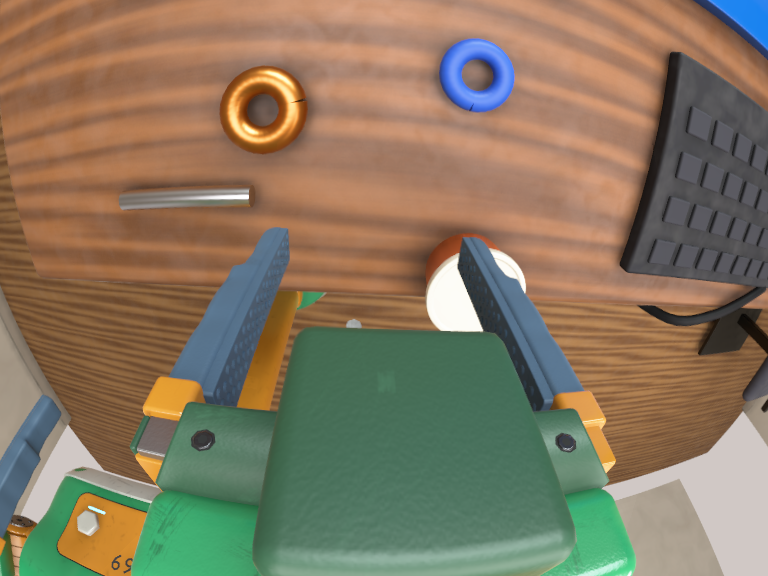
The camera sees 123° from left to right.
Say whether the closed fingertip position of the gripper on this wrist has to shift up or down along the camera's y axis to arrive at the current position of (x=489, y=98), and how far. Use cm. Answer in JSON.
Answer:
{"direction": "up", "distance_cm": 16.0}

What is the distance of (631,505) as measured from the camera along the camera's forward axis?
2.69 meters

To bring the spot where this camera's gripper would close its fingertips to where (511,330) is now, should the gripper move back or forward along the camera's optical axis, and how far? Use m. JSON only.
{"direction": "back", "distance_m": 0.061}

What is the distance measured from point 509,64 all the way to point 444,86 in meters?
0.07

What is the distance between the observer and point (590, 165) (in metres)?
0.35

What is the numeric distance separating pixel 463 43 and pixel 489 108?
68 millimetres

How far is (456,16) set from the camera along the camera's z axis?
0.891 ft

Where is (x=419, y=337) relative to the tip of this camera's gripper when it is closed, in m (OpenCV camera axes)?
(0.009, 0.026, -0.118)

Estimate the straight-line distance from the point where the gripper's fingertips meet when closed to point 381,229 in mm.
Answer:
227

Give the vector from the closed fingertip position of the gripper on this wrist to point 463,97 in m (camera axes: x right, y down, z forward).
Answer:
(0.078, -0.159, 0.130)

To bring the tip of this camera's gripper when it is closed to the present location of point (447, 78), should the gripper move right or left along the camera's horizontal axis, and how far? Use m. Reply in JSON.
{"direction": "right", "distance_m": 0.063}

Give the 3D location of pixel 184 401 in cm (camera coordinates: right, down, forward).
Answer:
(-4.5, 2.5, 6.9)

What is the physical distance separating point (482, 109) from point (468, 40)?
70 mm

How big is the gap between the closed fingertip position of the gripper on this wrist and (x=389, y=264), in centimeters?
24.6

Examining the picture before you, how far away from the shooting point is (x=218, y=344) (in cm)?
8.9

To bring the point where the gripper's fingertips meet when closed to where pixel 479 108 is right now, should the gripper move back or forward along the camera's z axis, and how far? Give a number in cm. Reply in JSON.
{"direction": "forward", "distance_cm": 13.7}

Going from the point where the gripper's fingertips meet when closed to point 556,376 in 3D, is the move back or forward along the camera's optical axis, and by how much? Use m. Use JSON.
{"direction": "back", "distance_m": 0.080}

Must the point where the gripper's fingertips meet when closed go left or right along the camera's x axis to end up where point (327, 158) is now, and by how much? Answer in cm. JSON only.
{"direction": "left", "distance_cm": 5.3}

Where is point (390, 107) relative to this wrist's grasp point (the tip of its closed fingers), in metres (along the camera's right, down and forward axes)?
(0.011, -0.158, 0.153)

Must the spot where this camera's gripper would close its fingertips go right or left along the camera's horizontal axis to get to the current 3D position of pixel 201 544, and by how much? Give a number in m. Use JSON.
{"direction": "left", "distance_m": 0.022}
